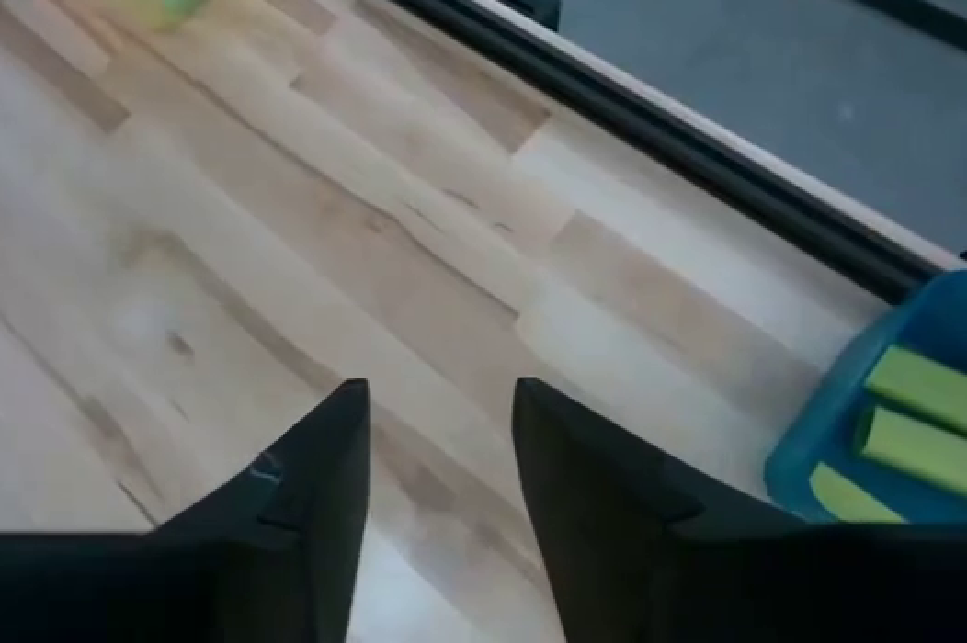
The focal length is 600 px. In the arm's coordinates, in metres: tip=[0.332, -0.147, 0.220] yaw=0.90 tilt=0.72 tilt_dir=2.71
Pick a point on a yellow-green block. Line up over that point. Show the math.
Yellow-green block: at (938, 392)
Spot straight below the gripper: (506, 480)
Error right in the picture ≈ 0.209 m
Error up in the picture ≈ 0.039 m
Picture right, in the arm's axes = (cos(yaw), sin(yaw)) = (cos(0.90), sin(0.90)) = (0.622, 0.783)
Picture up, in the arm's axes = (-sin(yaw), cos(yaw)) = (-0.783, 0.622)
Move = error right · picture right + error up · picture up = 0.209 · (0.622, 0.783) + 0.039 · (-0.783, 0.622) = (0.099, 0.188) m
New position = tip + move = (0.332, -0.147) + (0.099, 0.188) = (0.431, 0.041) m
Length of the move = √(0.099² + 0.188²) = 0.212 m
Lined up already (within 0.02 m)? 0.212 ≥ 0.02, so no
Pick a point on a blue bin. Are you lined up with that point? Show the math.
Blue bin: at (938, 324)
Spot straight below the gripper: (506, 480)
Error right in the picture ≈ 0.206 m
Error up in the picture ≈ 0.067 m
Picture right, in the arm's axes = (cos(yaw), sin(yaw)) = (cos(0.90), sin(0.90)) = (0.622, 0.783)
Picture up, in the arm's axes = (-sin(yaw), cos(yaw)) = (-0.783, 0.622)
Move = error right · picture right + error up · picture up = 0.206 · (0.622, 0.783) + 0.067 · (-0.783, 0.622) = (0.076, 0.203) m
New position = tip + move = (0.332, -0.147) + (0.076, 0.203) = (0.408, 0.056) m
Length of the move = √(0.076² + 0.203²) = 0.217 m
Lined up (within 0.02 m)? 0.217 ≥ 0.02, so no
